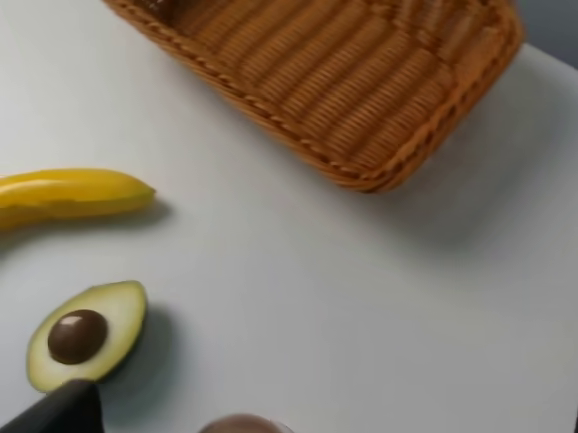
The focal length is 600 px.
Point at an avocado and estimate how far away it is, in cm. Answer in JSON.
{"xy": [83, 340], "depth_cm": 38.6}
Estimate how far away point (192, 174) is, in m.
0.48
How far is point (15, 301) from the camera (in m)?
0.45
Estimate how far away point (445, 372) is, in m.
0.42
